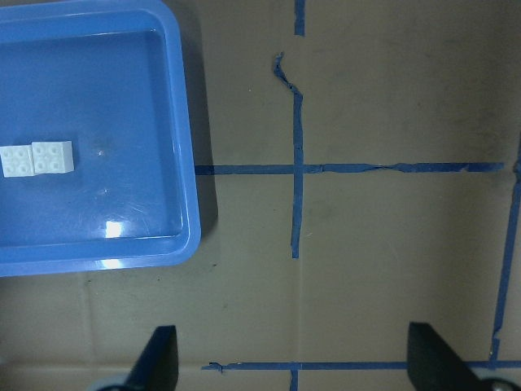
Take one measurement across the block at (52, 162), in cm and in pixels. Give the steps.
Actual size ≈ 3.2 cm
Edges: (52, 142), (53, 173)
Size in pixels = √((53 - 52)² + (173 - 142)²) = 31 px
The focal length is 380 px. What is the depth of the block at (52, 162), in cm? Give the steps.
Distance from the camera = focal length × actual size / size in pixels = 380 × 3.2 / 31 = 39.2 cm
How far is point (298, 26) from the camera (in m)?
0.378
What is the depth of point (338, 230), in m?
0.420
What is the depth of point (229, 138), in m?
0.402
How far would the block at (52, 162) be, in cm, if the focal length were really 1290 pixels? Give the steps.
Distance from the camera = focal length × actual size / size in pixels = 1290 × 3.2 / 31 = 133.2 cm
